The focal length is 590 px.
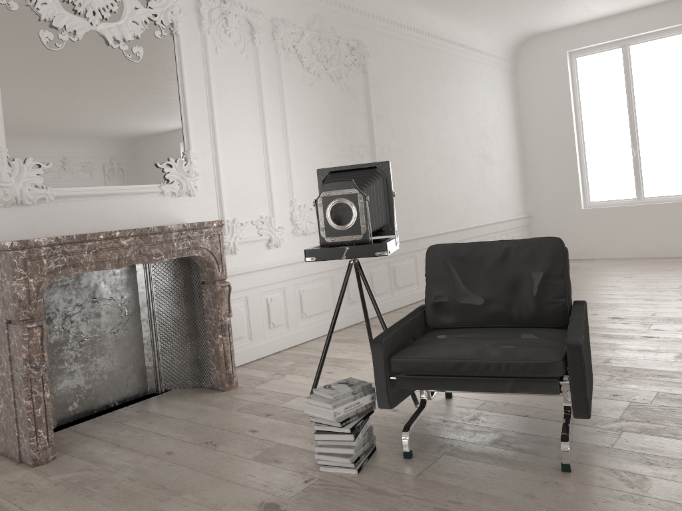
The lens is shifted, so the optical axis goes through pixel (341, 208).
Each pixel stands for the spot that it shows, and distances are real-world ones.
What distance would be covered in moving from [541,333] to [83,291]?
300cm

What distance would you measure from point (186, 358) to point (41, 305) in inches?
54.7

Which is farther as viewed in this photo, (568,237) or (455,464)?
(568,237)

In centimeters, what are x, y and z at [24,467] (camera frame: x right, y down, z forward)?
(-173, 142, 322)

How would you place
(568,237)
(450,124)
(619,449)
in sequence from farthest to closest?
(568,237)
(450,124)
(619,449)

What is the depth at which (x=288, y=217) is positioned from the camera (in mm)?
5559

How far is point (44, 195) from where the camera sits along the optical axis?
12.4ft

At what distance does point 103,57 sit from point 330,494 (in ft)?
10.8

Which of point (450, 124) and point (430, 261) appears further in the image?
point (450, 124)

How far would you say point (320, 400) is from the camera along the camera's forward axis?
9.20 ft

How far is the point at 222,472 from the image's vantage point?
9.53 ft

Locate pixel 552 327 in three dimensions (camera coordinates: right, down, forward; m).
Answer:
(1.14, 0.64, 3.18)

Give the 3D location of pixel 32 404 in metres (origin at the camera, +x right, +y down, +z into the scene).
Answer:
(-1.69, 1.08, 3.23)

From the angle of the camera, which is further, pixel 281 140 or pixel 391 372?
pixel 281 140

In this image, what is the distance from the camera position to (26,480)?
3.04 metres

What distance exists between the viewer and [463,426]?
318cm

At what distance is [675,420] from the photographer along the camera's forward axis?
299cm

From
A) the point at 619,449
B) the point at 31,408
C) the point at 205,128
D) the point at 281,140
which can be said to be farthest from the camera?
the point at 281,140

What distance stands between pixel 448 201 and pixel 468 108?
5.31 ft

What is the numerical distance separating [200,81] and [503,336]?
10.6ft

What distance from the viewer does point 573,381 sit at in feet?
8.23

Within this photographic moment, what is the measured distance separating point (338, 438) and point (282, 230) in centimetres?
284

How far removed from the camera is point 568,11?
346 inches
